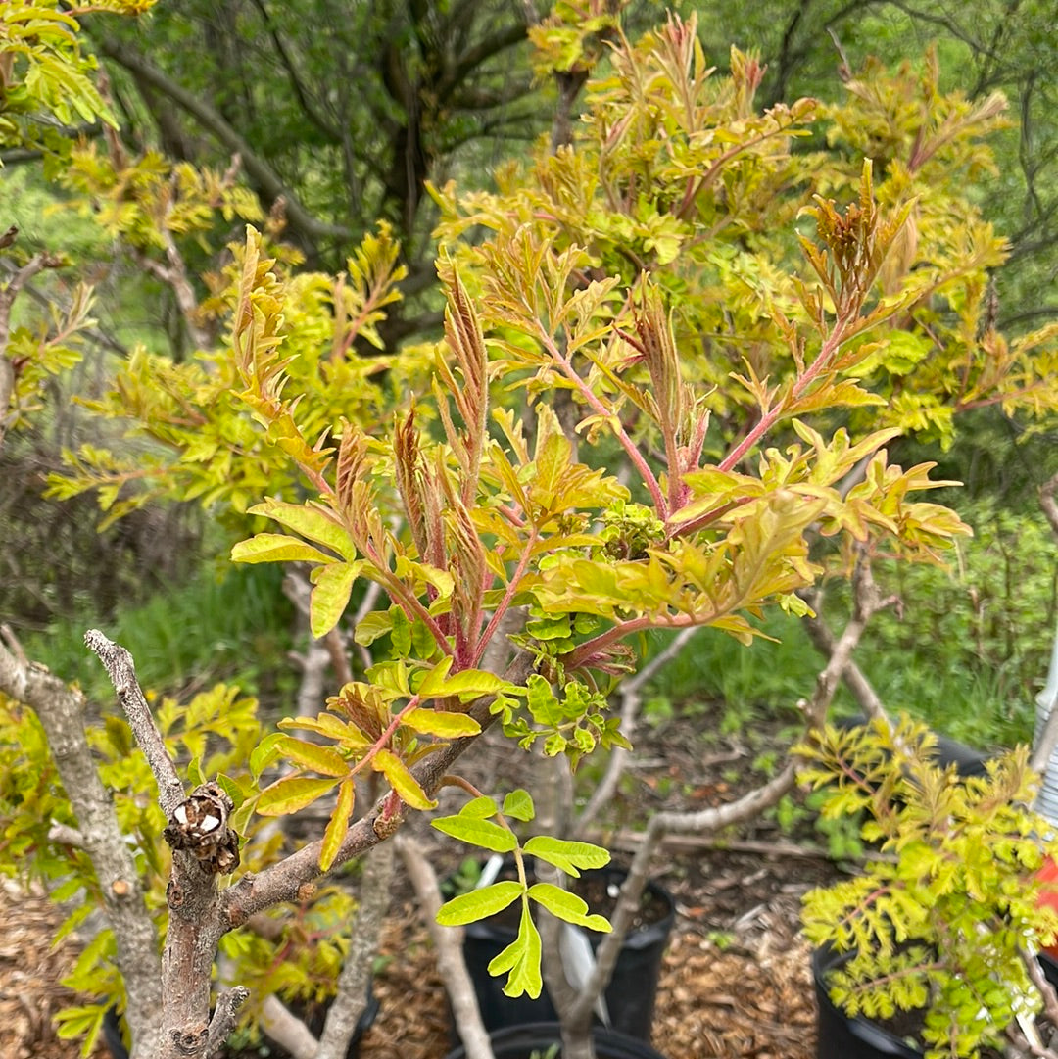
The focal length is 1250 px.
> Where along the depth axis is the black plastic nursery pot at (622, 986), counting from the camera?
4.7 feet.
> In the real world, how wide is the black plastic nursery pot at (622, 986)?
0.7 feet.
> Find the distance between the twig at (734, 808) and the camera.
3.7 feet.
